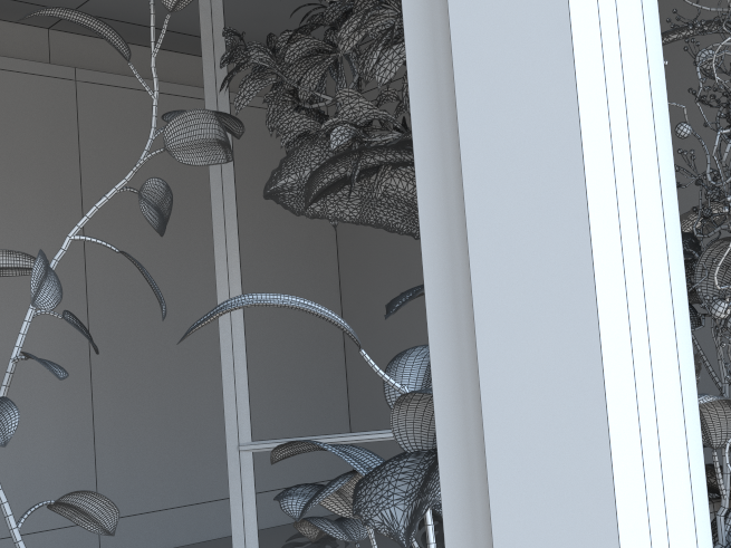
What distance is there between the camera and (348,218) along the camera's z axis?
1.66m

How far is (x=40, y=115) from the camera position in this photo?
309 inches

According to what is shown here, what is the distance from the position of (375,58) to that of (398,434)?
67 centimetres

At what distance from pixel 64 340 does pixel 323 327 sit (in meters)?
2.48

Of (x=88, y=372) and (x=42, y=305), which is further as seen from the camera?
(x=88, y=372)

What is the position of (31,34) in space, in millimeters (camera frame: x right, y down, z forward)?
(-2724, -1966, 8367)

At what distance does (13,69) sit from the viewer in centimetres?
775

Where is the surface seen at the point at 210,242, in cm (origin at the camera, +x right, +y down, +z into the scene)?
(-133, -27, 868)

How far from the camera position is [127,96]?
8.34 metres

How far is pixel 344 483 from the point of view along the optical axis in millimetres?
924

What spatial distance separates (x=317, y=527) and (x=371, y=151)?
59cm

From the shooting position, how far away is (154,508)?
26.4 ft

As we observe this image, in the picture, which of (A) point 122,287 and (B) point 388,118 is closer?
(B) point 388,118

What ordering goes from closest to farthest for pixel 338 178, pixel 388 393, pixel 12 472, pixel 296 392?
pixel 388 393, pixel 338 178, pixel 12 472, pixel 296 392

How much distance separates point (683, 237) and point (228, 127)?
2.19 feet

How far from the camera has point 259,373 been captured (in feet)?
29.0

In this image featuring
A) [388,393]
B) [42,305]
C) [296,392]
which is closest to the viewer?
[388,393]

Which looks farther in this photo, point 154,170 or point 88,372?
point 154,170

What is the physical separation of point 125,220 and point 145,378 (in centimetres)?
129

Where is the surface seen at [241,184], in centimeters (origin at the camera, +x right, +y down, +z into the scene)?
(-110, -80, 895)

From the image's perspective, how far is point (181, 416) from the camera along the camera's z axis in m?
8.29

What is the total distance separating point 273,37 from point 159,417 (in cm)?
653

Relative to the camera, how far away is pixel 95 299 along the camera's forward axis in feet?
26.1
